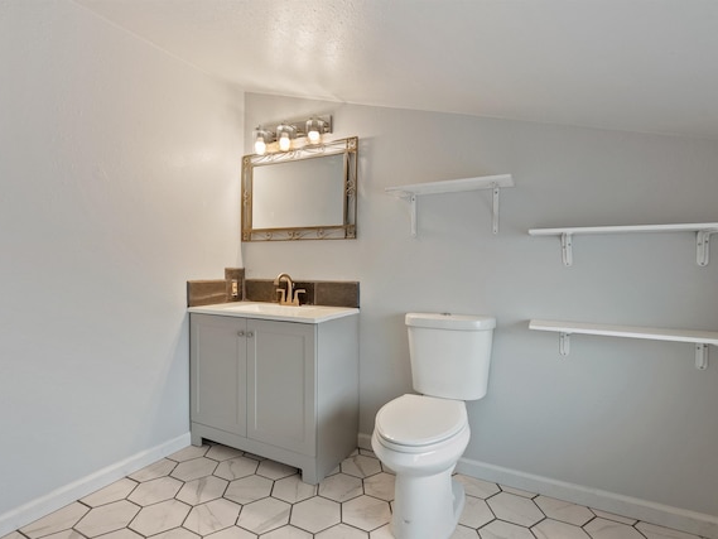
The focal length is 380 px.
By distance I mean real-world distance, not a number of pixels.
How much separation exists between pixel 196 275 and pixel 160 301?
0.88 feet

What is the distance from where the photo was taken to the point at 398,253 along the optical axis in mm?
2092

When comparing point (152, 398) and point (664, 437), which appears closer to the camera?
point (664, 437)

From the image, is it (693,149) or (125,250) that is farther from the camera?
(125,250)

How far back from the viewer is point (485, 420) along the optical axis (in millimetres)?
1893

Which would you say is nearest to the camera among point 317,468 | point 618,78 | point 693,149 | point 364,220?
point 618,78

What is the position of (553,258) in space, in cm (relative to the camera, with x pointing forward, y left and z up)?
(174, -89, 5)

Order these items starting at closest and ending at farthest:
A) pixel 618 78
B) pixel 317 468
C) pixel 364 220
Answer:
pixel 618 78 < pixel 317 468 < pixel 364 220

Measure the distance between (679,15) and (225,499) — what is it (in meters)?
2.26

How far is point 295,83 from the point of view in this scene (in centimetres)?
214

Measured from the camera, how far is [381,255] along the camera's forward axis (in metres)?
2.14

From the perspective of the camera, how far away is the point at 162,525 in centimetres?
152

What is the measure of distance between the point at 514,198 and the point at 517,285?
0.42 m

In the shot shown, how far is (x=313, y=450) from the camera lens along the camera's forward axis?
1.83 meters

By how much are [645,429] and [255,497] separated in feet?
5.63

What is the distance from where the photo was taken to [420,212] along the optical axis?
2033mm

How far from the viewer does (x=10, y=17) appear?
145cm

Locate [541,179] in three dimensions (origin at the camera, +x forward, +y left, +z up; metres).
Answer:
(1.77, -0.85, 0.42)

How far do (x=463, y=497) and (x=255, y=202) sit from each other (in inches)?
81.3

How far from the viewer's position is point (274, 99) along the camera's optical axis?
248 cm

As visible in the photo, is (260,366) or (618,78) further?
(260,366)

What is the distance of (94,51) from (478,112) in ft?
5.99

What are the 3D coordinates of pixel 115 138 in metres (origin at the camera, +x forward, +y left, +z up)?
(1.83, 1.18, 0.64)
